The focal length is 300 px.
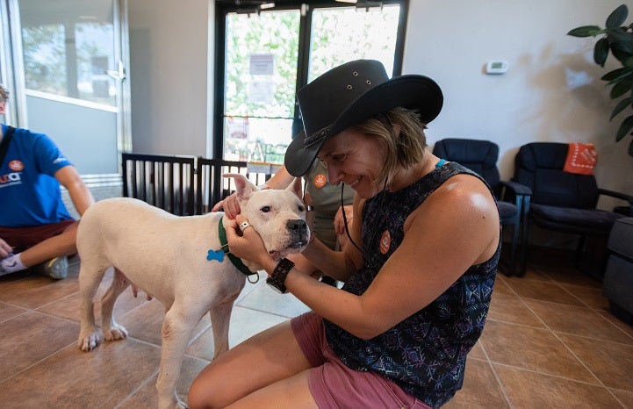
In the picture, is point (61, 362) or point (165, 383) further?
point (61, 362)

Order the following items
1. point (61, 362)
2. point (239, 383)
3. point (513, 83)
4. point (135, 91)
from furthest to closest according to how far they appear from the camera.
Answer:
1. point (135, 91)
2. point (513, 83)
3. point (61, 362)
4. point (239, 383)

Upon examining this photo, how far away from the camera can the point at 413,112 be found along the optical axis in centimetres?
77

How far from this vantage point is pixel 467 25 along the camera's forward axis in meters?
3.08

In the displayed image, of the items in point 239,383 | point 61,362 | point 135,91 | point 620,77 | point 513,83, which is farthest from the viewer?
point 135,91

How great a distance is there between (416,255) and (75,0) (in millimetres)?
3901

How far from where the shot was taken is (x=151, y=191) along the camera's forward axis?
3.32 metres

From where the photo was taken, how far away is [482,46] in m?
3.08

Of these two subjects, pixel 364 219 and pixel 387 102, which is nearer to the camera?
pixel 387 102

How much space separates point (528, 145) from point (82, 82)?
4.57m

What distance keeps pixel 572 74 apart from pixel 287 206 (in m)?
3.56

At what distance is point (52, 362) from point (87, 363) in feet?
0.46

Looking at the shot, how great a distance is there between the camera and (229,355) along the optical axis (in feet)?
3.44

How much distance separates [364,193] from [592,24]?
3669 mm

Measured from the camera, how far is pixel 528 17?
9.72 ft

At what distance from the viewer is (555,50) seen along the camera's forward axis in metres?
2.97

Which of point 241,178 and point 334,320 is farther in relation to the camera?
point 241,178

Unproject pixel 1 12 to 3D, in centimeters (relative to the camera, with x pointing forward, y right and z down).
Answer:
(227, -241, -147)

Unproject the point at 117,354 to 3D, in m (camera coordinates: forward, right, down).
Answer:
(1.37, -0.92, 0.69)

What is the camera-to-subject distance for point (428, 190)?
779mm

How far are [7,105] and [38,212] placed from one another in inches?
39.8

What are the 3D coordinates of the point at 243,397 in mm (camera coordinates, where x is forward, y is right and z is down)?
(919, -225, 596)

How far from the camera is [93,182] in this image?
3.13 meters
